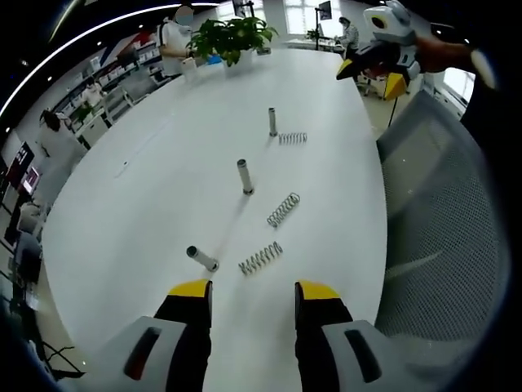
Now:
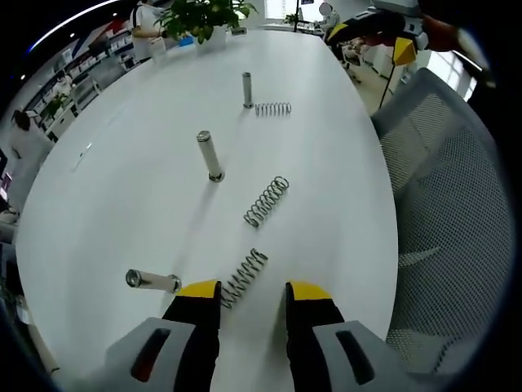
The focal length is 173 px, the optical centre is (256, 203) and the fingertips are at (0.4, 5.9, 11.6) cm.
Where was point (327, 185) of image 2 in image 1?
[330, 200]
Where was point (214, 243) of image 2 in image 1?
[245, 238]
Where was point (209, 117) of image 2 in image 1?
[239, 138]
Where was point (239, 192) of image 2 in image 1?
[264, 203]
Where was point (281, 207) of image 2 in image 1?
[294, 214]
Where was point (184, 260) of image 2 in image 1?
[221, 251]
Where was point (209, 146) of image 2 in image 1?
[245, 170]
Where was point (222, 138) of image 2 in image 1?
[252, 161]
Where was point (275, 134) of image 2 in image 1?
[294, 158]
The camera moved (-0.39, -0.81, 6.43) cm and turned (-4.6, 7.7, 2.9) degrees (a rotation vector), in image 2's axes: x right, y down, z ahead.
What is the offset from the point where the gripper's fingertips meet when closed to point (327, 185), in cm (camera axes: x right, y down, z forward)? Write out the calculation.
Same point in image 1: (330, 200)
Lens distortion: small
With the camera's turn undone = (330, 200) rotated by (4.6, -7.7, -2.9) degrees = (304, 183)
Parallax in x = 304 − 327 = -23 px
Pixels from centre = 304 − 256 = 48 px
Depth = (focal length × move right − pixels from centre × move ahead) / parallax = (173 × (-0.39) − 48 × 6.43) / (-23) = (-67.47 − 308.64) / (-23) = -376.11 / (-23) = 16.4 cm
Right of the camera ≈ 7.1 cm
Down from the camera ≈ -1.8 cm
Offset = (right, down, depth) − fingertips = (7.1, -1.8, 16.4) − (0.4, 5.9, 11.6) = (6.7, -7.7, 4.8) cm
Between the fingers? no
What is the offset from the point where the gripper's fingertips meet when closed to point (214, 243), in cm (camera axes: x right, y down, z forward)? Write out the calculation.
Same point in image 1: (245, 238)
Lens distortion: small
With the camera's turn undone = (245, 238) rotated by (4.6, -7.7, -2.9) degrees = (223, 225)
Parallax in y = 225 − 243 = -18 px
Pixels from centre = 225 − 203 = 22 px
Depth = (focal length × move down − pixels from centre × move ahead) / parallax = (173 × (-0.81) − 22 × 6.43) / (-18) = (-140.13 − 141.46) / (-18) = -281.59 / (-18) = 15.6 cm
Right of the camera ≈ -3.9 cm
Down from the camera ≈ 3.8 cm
Offset = (right, down, depth) − fingertips = (-3.9, 3.8, 15.6) − (0.4, 5.9, 11.6) = (-4.3, -2.1, 4.0) cm
Between the fingers? no
